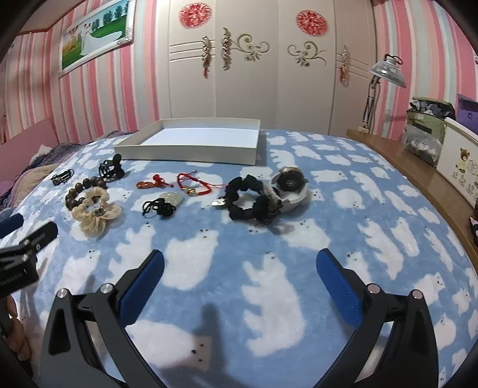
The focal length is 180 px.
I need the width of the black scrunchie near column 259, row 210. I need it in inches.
Around 2.2in.

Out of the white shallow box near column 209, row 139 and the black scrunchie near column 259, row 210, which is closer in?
The black scrunchie.

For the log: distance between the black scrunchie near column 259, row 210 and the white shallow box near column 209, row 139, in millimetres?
Around 316mm.

